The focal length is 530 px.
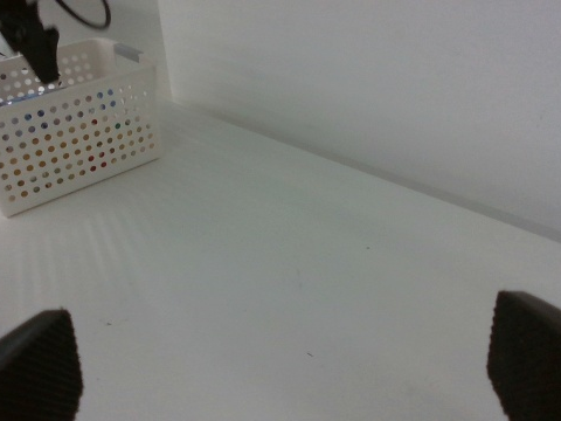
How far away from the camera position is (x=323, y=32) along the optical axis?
70.8 centimetres

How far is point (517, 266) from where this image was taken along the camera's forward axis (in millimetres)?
566

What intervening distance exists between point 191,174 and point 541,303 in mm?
633

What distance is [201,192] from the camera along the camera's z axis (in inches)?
26.64

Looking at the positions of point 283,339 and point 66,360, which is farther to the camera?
point 283,339

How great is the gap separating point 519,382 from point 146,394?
0.369 meters

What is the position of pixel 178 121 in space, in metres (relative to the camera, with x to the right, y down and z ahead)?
(-0.168, -0.147, 0.859)

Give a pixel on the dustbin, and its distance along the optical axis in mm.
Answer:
[56,140], 656 mm

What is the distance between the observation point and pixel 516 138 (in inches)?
24.18

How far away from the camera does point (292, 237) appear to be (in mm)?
598

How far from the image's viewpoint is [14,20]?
564 millimetres

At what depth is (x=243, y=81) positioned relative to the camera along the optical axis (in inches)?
33.16

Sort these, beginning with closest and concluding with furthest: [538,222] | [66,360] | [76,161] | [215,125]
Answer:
1. [66,360]
2. [538,222]
3. [76,161]
4. [215,125]

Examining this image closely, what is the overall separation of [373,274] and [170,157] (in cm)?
36.0

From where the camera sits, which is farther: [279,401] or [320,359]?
[320,359]

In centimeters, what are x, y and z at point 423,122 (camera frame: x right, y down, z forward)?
(18.0, -11.1, 67.6)

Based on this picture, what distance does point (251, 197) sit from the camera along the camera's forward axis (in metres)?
0.666

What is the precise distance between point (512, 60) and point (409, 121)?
14.3 cm
